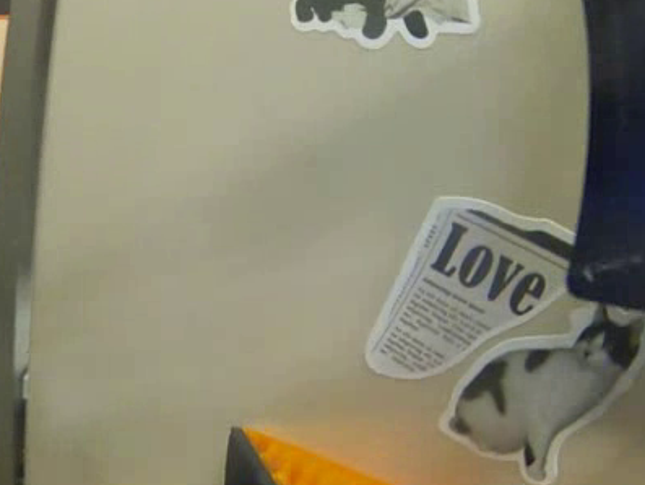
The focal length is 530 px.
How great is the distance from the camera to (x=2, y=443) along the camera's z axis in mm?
215

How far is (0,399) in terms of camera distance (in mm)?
210

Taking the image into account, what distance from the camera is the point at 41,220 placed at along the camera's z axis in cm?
19.3

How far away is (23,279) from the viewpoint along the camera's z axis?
0.199 metres

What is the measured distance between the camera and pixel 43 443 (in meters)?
0.213
